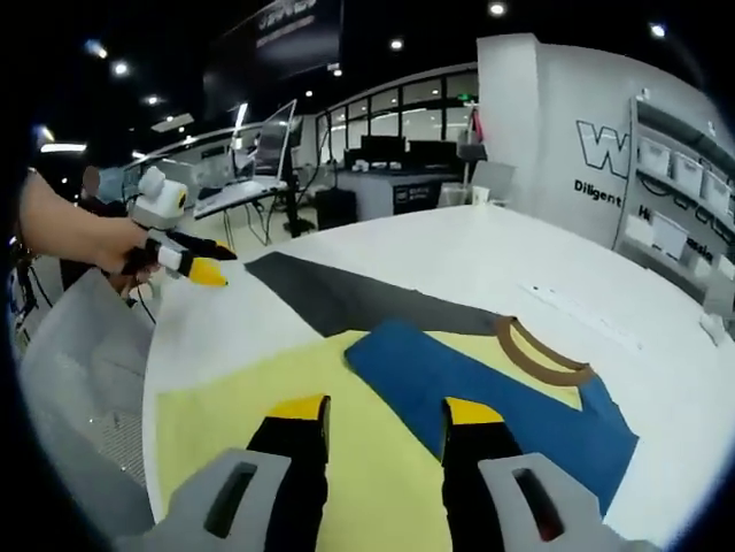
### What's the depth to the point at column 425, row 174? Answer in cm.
Approx. 221.3 centimetres.

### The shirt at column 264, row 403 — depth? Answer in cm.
Approx. 19.3 centimetres.

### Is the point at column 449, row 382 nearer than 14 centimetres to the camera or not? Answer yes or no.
No.

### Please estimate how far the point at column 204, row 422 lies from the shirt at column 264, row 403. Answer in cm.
Approx. 7.1 centimetres.

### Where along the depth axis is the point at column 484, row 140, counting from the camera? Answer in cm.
Approx. 207.6 centimetres.

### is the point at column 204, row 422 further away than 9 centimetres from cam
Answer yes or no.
Yes.

